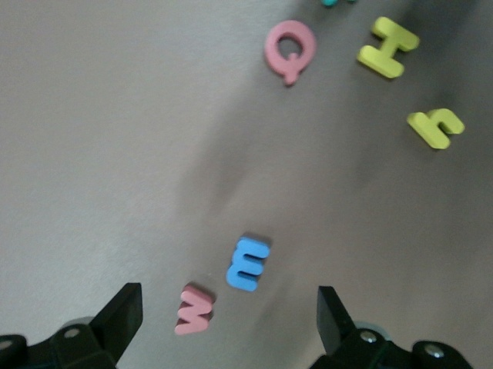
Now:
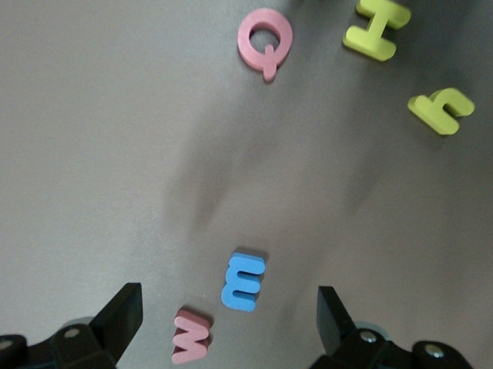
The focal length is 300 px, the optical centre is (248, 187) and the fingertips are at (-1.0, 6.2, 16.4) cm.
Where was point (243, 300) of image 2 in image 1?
[245, 280]
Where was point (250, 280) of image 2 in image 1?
[254, 262]
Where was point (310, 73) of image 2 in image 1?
[326, 82]
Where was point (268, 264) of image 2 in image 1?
[272, 249]
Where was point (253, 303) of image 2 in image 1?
[254, 283]
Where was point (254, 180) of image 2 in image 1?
[266, 173]
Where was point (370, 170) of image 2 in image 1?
[370, 173]
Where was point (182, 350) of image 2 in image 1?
[185, 322]
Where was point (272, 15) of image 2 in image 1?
[299, 27]
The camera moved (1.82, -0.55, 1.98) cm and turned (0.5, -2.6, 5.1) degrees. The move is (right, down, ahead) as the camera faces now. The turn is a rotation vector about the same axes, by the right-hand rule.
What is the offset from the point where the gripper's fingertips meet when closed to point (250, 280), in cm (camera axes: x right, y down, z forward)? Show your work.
Same point in image 1: (254, 262)
Lens distortion: small
With the camera's turn undone = (254, 262) rotated by (-0.5, 2.6, -5.1) degrees = (274, 264)
Parallax in x = 274 - 250 = 24 px
Pixels from centre = 274 - 248 = 26 px
Depth = (focal length × move right - pixels from centre × move ahead) / parallax = (300 × 1.82 - 26 × 1.98) / 24 = (546 - 51.48) / 24 = 494.52 / 24 = 20.6 cm
Right of the camera = (x - centre x) × depth / focal length = (250 - 248) × 20.6 / 300 = 0.1 cm
Down from the camera = (y - centre y) × depth / focal length = (280 - 187) × 20.6 / 300 = 6.4 cm
Offset = (right, down, depth) - fingertips = (0.1, 6.4, 20.6) - (-1.0, 6.2, 16.4) = (1.1, 0.2, 4.2) cm
Between the fingers? no
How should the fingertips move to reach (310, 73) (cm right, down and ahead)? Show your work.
Same point in image 1: (326, 82)
Lens distortion: small
With the camera's turn undone = (326, 82) rotated by (-0.5, 2.6, -5.1) degrees = (331, 76)
Parallax in x = 331 - 310 = 21 px
Pixels from centre = 331 - 248 = 83 px
Depth = (focal length × move right - pixels from centre × move ahead) / parallax = (300 × 1.82 - 83 × 1.98) / 21 = (546 - 164.34) / 21 = 381.66 / 21 = 18.2 cm
Right of the camera = (x - centre x) × depth / focal length = (310 - 248) × 18.2 / 300 = 3.8 cm
Down from the camera = (y - centre y) × depth / focal length = (73 - 187) × 18.2 / 300 = -6.9 cm
Offset = (right, down, depth) - fingertips = (3.8, -6.9, 18.2) - (-1.0, 6.2, 16.4) = (4.8, -13.1, 1.8) cm
Between the fingers? no
